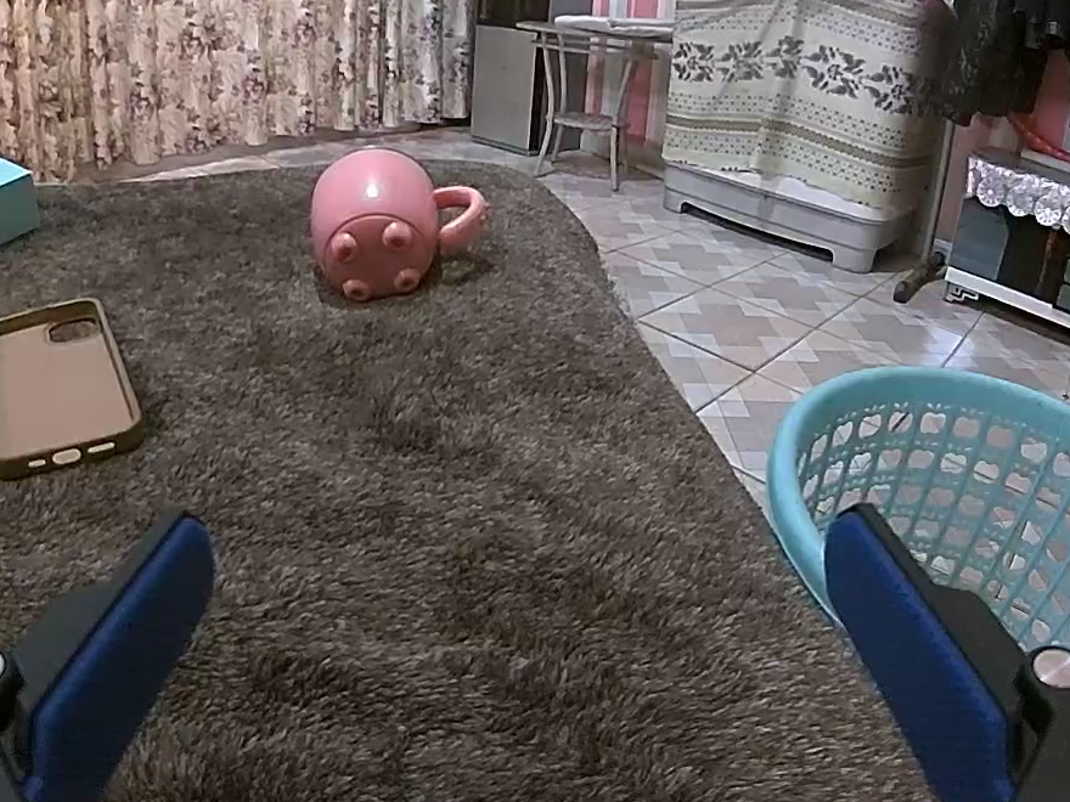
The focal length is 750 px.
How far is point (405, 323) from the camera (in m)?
0.385
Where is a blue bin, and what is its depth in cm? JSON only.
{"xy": [1029, 504], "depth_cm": 35.6}
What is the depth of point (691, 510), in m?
0.267
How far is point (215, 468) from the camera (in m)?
0.276
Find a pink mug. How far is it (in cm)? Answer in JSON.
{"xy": [373, 209], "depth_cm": 40.8}
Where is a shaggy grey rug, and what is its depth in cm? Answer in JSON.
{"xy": [508, 762], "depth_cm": 17.2}
